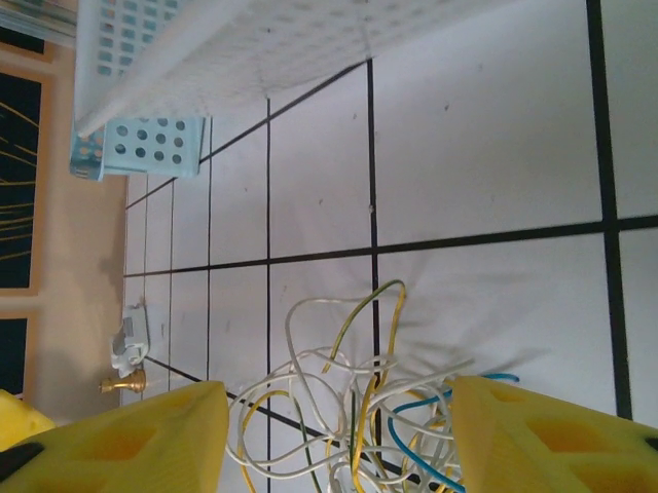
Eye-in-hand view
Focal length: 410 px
1. Suppose someone pokes the light blue basket @ (156,146) so it slides right in the picture; does it go away from the centre or toward the centre of the frame?
toward the centre
2. If this photo were printed on thin paper and viewed from the printed side, on which side would the light blue basket @ (156,146) be: right or left?
left
